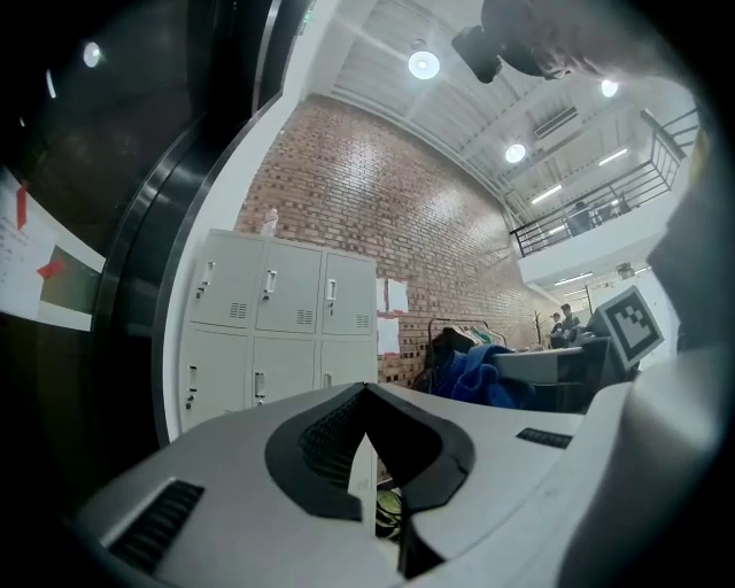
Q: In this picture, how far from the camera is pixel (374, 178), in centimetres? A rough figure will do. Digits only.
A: 183
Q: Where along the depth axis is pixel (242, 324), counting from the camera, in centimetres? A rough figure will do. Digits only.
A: 63
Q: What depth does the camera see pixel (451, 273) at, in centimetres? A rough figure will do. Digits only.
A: 201
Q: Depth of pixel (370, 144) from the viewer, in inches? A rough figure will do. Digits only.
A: 79
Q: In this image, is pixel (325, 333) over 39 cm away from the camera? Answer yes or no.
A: yes
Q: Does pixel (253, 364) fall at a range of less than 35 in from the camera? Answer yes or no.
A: yes
